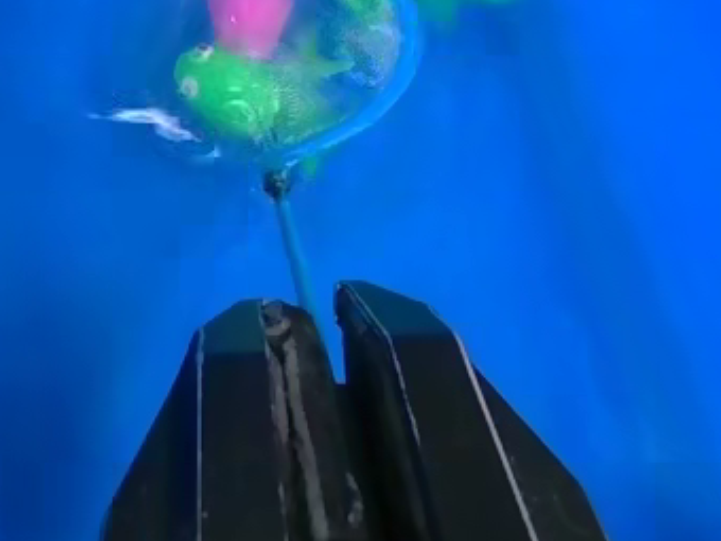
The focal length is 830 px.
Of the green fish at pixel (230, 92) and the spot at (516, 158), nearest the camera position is the green fish at pixel (230, 92).
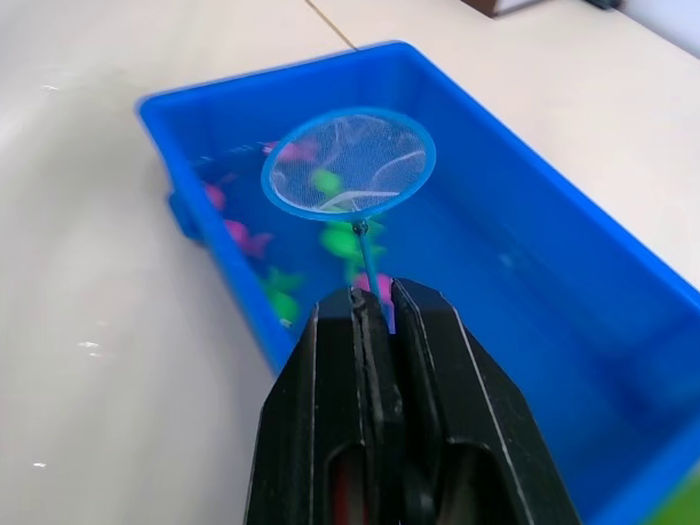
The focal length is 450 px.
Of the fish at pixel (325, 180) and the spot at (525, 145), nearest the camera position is the fish at pixel (325, 180).
